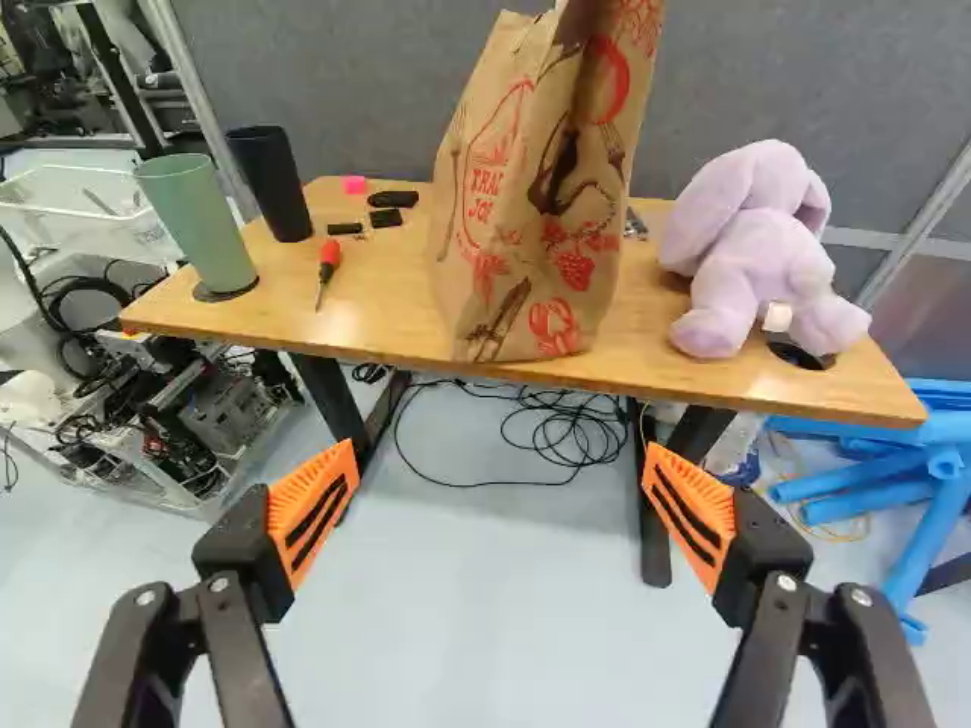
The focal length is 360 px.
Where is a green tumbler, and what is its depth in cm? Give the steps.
Location: (199, 220)
Opposite edges: (172, 236), (232, 212)
Size in pixels = √((232 − 172)² + (236 − 212)²) = 65 px
True size ≈ 8.2 cm
Distance = focal length × true size ÷ size in pixels = 360 × 8.2 ÷ 65 = 45.4 cm
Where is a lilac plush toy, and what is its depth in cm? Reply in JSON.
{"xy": [759, 249], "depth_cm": 42.7}
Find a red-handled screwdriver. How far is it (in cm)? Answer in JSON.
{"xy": [329, 261], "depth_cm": 58.4}
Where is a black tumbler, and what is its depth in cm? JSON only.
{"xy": [272, 182], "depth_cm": 59.4}
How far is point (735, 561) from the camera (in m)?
0.113
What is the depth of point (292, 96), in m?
0.945
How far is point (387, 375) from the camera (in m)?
1.409
